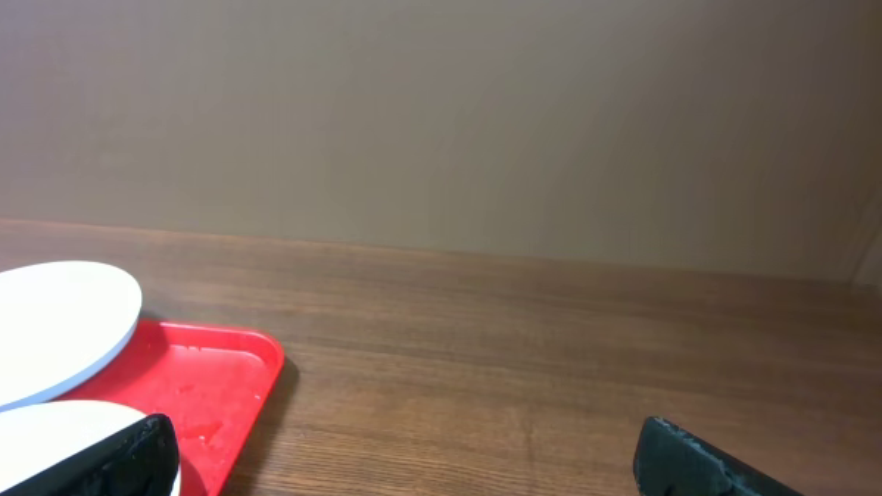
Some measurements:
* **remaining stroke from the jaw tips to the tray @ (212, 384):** 23 cm.
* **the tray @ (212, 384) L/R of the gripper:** Left.
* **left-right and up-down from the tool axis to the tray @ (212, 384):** 15 cm left, then 17 cm down.
